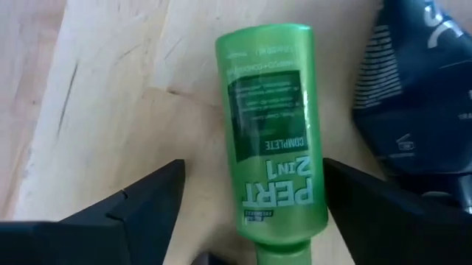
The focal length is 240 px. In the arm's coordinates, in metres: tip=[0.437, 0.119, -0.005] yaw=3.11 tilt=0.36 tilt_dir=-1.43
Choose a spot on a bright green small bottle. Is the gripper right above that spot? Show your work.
Bright green small bottle: at (273, 126)
Going straight down, the gripper lands at: (258, 173)
Error right in the picture ≈ 0.004 m
Error up in the picture ≈ 0.020 m
Picture right, in the arm's axes = (cos(yaw), sin(yaw)) = (cos(3.11), sin(3.11)) = (-1.000, 0.032)
Picture up, in the arm's axes = (-sin(yaw), cos(yaw)) = (-0.032, -1.000)
Move = error right × picture right + error up × picture up = 0.004 × (-1.000, 0.032) + 0.020 × (-0.032, -1.000) = (-0.005, -0.020) m
Goal = tip + move = (0.437, 0.119) + (-0.005, -0.020) = (0.432, 0.099) m
Length of the move = √((-0.005)² + (-0.020)²) = 0.021 m
Lined up (within 0.02 m)? 0.021 ≥ 0.02, so no
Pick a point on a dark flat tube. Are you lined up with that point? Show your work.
Dark flat tube: at (420, 87)
Going straight down, the gripper lands at: (258, 173)
Error right in the picture ≈ 0.058 m
Error up in the picture ≈ 0.035 m
Picture right, in the arm's axes = (cos(yaw), sin(yaw)) = (cos(3.11), sin(3.11)) = (-1.000, 0.032)
Picture up, in the arm's axes = (-sin(yaw), cos(yaw)) = (-0.032, -1.000)
Move = error right × picture right + error up × picture up = 0.058 × (-1.000, 0.032) + 0.035 × (-0.032, -1.000) = (-0.059, -0.033) m
Goal = tip + move = (0.437, 0.119) + (-0.059, -0.033) = (0.378, 0.086) m
Length of the move = √((-0.059)² + (-0.033)²) = 0.068 m
Lined up (within 0.02 m)? 0.068 ≥ 0.02, so no
